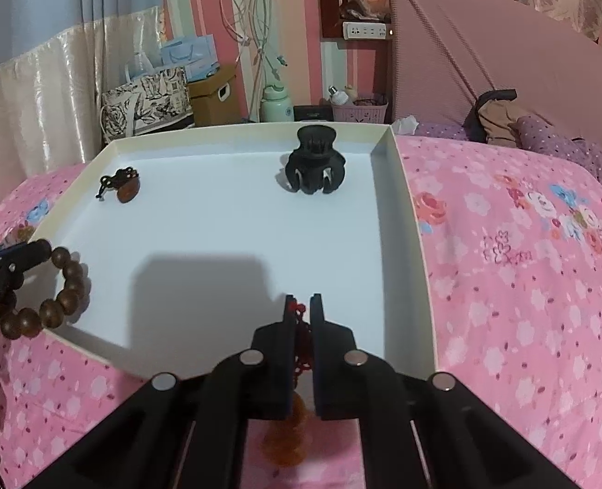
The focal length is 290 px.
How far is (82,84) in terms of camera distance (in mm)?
396

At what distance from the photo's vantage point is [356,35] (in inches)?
29.33

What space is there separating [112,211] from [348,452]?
0.292 m

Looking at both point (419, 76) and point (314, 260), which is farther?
point (419, 76)

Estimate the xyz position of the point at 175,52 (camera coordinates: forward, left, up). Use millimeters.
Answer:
(746, 435, 651)

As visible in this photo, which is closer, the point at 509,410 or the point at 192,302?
the point at 509,410

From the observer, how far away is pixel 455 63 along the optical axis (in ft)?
2.275

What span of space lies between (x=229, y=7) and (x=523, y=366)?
1.127 m

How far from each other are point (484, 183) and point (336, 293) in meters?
0.179

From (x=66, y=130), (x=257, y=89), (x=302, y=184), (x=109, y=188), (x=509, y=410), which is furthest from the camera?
(x=257, y=89)

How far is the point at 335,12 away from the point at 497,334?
1.009 meters

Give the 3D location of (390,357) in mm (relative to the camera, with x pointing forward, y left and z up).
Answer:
(146, -50, -64)

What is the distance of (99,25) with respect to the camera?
39.9cm

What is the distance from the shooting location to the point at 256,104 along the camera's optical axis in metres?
0.990

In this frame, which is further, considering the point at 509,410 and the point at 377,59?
the point at 377,59

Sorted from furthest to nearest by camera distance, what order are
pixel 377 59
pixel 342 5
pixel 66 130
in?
1. pixel 377 59
2. pixel 342 5
3. pixel 66 130

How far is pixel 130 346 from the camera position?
0.157 metres

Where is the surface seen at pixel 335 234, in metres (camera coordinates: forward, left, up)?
(0.209, -0.025, 0.008)

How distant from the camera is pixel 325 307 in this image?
0.566 feet

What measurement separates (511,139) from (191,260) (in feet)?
3.099

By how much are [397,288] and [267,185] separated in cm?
14.5

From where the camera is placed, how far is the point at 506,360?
12.9cm

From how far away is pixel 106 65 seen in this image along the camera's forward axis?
1.698ft
